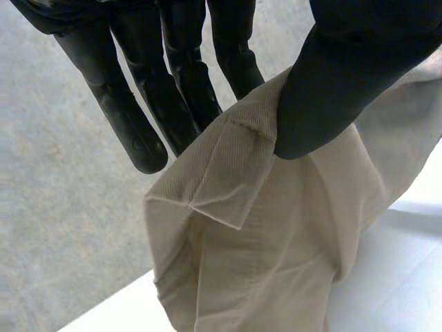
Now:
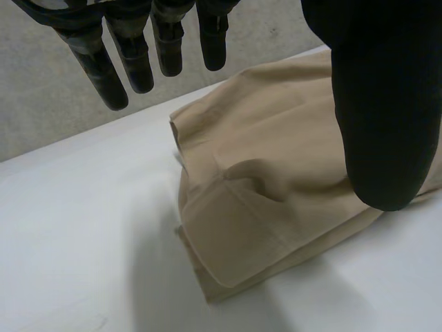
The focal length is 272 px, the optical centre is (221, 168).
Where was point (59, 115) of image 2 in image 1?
[84, 290]
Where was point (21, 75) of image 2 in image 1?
[54, 265]
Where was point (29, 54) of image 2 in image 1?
[61, 246]
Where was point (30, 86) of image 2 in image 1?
[61, 272]
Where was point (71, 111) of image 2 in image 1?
[95, 284]
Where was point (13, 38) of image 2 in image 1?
[50, 238]
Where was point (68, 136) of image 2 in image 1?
[92, 307]
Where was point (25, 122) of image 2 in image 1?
[56, 304]
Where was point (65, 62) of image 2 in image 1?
[90, 245]
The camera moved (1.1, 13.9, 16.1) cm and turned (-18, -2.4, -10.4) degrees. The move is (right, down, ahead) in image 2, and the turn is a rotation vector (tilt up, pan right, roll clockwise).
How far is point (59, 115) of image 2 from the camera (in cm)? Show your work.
In image 1: (84, 290)
Lens distortion: small
With the camera's turn undone = (84, 290) rotated by (18, 2.4, 10.4) degrees = (96, 174)
Shift in y = 174 - 115 = 59 px
Pixels from centre = 174 - 168 = 6 px
Depth = (focal length * move down - pixels from centre * move ahead) / shift = (272 * 13.9 - 6 * 16.1) / 59 = (3780.8 - 96.6) / 59 = 3684.2 / 59 = 62.4 cm
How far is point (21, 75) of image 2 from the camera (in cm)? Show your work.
In image 1: (54, 265)
Lens distortion: small
With the camera's turn undone = (54, 265) rotated by (18, 2.4, 10.4) degrees = (70, 147)
Shift in y = 147 - 75 = 72 px
Pixels from centre = 147 - 168 = -21 px
Depth = (focal length * move down - pixels from centre * move ahead) / shift = (272 * 13.9 - (-21) * 16.1) / 72 = (3780.8 - (-338.1)) / 72 = 4118.9 / 72 = 57.2 cm
